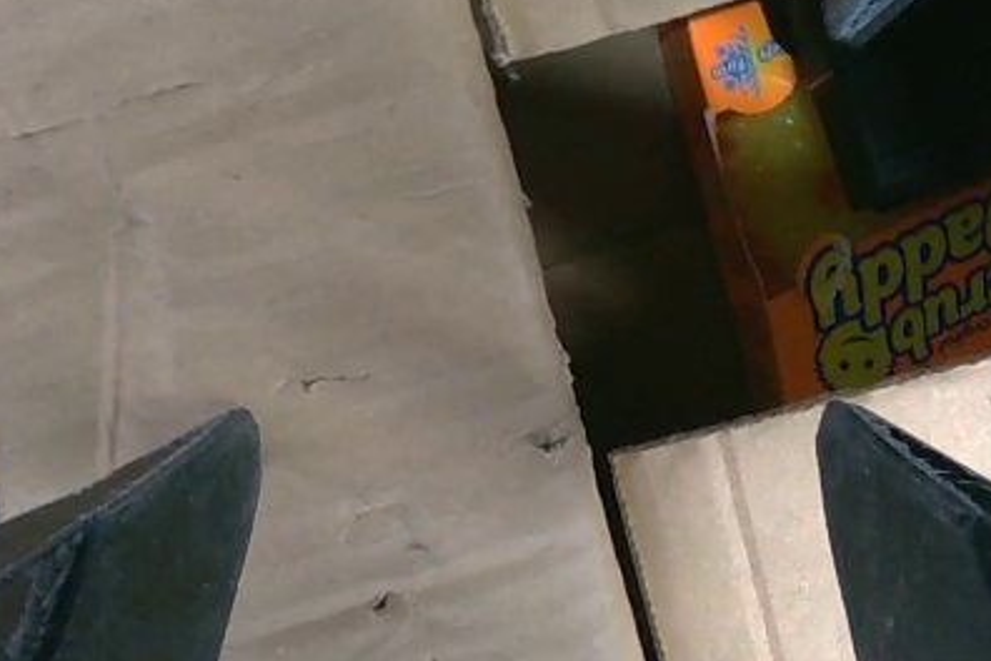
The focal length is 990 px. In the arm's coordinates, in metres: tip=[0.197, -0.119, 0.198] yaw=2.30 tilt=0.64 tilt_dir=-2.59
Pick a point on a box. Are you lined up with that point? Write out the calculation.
Box: at (864, 296)
Spot straight below the gripper: (531, 410)
Offset right in the picture ≈ 0.116 m
Offset up in the picture ≈ -0.017 m, ignoring height (the point only appears above the landing spot because of the viewpoint)
Picture right, in the arm's axes = (cos(yaw), sin(yaw)) = (cos(2.30), sin(2.30)) = (-0.666, 0.746)
Picture up, in the arm's axes = (-sin(yaw), cos(yaw)) = (-0.746, -0.666)
Move = offset right · picture right + offset up · picture up = 0.116 · (-0.666, 0.746) + (-0.017) · (-0.746, -0.666) = (-0.065, 0.098) m
Target = tip + move = (0.197, -0.119) + (-0.065, 0.098) = (0.132, -0.021) m
Length of the move = √((-0.065)² + 0.098²) = 0.118 m
Lined up (within 0.02 m)? 0.118 ≥ 0.02, so no
